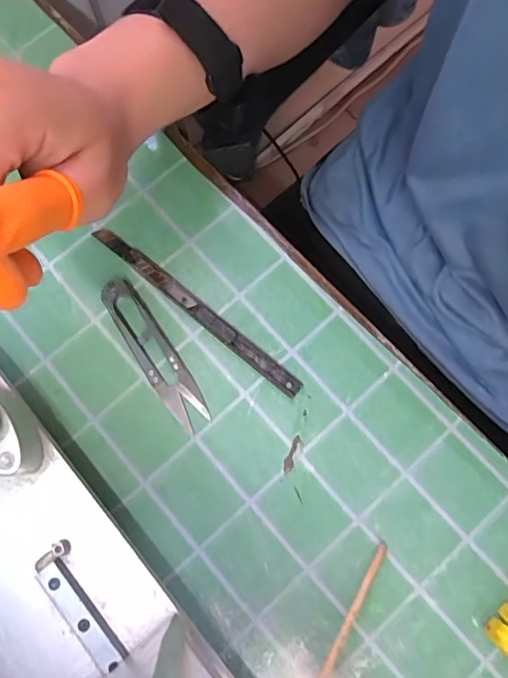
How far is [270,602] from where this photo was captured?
269 mm

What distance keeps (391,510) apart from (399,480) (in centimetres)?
1.7

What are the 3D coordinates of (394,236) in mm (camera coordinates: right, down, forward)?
(112, -82, 394)

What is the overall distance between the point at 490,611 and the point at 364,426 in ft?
0.382

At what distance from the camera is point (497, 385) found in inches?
14.83

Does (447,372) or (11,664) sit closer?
(11,664)

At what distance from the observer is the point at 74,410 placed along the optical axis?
0.293 metres

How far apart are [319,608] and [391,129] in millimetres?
359

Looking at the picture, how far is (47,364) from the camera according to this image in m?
0.300

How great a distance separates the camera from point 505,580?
0.889 ft

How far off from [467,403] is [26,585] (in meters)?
0.331

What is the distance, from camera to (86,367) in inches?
11.80

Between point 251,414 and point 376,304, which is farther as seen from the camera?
point 376,304

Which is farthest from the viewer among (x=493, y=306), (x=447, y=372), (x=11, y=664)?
(x=447, y=372)

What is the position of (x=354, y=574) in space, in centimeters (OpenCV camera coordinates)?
(5.6, 13.0, 27.2)

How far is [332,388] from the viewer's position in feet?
0.962

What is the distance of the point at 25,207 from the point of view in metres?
0.169

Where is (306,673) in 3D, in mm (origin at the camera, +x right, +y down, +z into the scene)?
(27, 176, 259)

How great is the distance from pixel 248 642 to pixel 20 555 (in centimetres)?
12.9

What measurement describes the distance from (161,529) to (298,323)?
0.471ft

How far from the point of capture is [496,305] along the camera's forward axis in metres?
0.351

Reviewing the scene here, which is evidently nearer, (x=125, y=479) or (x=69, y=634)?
(x=69, y=634)

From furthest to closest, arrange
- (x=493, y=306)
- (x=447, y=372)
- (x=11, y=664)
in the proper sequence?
(x=447, y=372) → (x=493, y=306) → (x=11, y=664)
